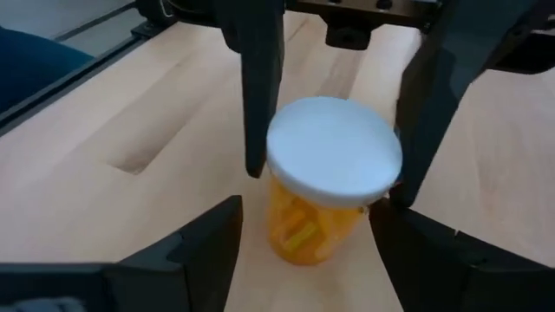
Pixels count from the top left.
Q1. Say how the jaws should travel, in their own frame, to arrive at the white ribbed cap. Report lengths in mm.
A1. right 9, up 23 and back 8

